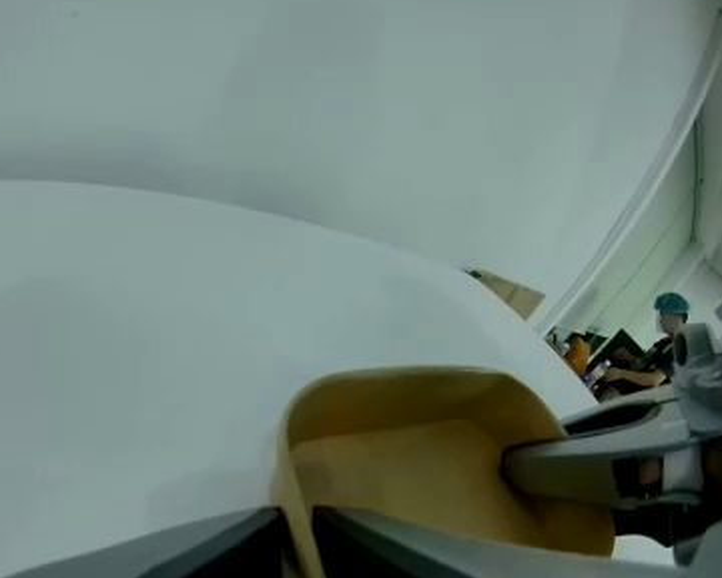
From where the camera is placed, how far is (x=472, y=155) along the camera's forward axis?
24.13 inches

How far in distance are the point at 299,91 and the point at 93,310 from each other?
39.9cm

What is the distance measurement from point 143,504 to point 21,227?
0.872 feet

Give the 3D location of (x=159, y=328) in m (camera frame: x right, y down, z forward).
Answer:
(-0.116, 0.019, 0.150)

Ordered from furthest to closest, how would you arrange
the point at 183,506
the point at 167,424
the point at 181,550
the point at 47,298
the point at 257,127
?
the point at 257,127 > the point at 47,298 > the point at 167,424 > the point at 183,506 > the point at 181,550

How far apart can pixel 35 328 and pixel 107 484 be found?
0.11 meters

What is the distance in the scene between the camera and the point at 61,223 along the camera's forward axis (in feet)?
0.63

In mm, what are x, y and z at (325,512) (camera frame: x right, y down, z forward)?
(-9, 74, 83)

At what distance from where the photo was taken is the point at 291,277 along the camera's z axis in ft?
0.88

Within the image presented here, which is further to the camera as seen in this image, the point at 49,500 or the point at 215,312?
the point at 215,312

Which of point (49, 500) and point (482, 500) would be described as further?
point (482, 500)

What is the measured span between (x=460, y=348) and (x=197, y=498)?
269 millimetres

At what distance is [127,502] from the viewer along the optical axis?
0.07 meters

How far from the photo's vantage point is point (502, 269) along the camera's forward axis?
35.63 inches

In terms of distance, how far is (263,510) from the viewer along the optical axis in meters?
0.08

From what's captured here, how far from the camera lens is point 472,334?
1.123ft

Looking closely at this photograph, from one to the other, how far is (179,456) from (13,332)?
0.12m

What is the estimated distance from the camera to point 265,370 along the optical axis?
6.37 inches

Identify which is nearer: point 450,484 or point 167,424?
point 167,424

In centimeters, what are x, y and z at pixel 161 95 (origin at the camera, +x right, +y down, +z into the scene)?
(-23.1, -26.0, 31.3)

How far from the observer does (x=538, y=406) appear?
15.9cm

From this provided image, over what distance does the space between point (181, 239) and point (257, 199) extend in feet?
0.76

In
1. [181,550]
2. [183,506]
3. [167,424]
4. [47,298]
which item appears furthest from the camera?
[47,298]
